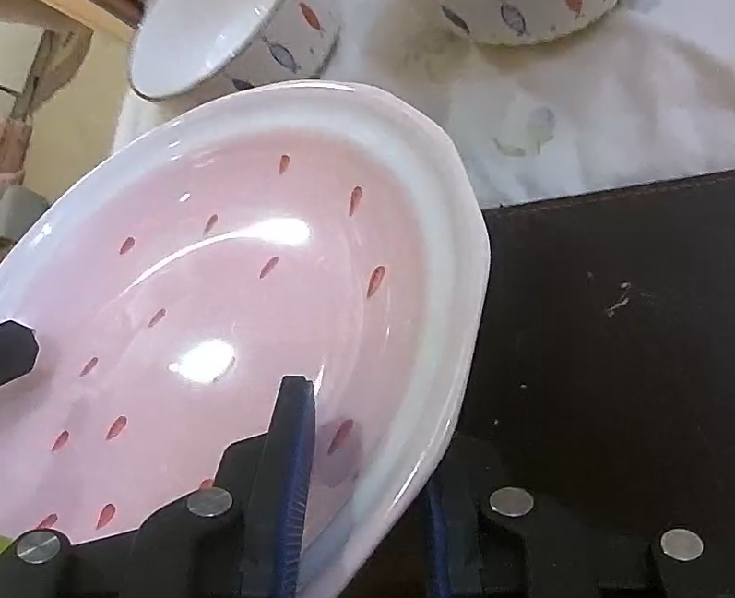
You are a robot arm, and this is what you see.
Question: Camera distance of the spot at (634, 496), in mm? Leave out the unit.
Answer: 143

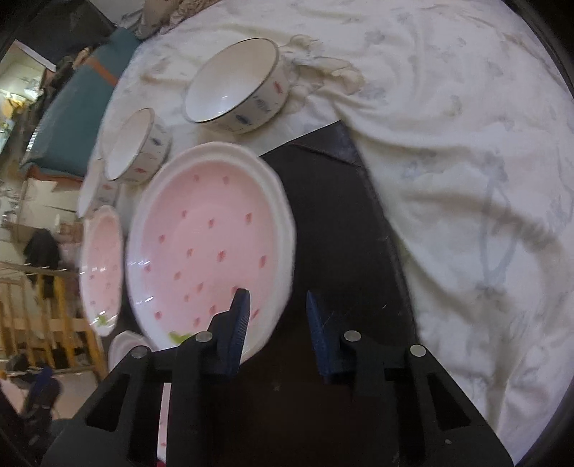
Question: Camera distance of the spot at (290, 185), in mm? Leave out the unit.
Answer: 172

